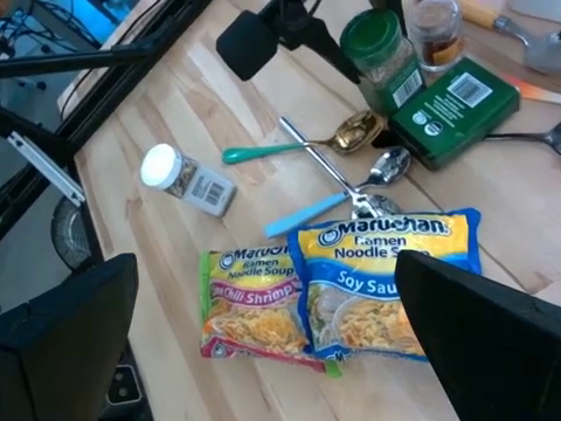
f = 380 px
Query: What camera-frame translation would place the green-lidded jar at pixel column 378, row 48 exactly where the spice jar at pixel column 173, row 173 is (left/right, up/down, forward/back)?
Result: 6.5 inches to the left; 3.3 inches down; 3.4 inches forward.
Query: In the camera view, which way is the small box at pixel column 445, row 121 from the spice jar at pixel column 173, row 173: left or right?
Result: Right.
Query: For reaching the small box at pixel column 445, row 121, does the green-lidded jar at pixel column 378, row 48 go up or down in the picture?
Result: Down.
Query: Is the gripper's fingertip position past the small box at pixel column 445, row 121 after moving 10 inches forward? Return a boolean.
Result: True
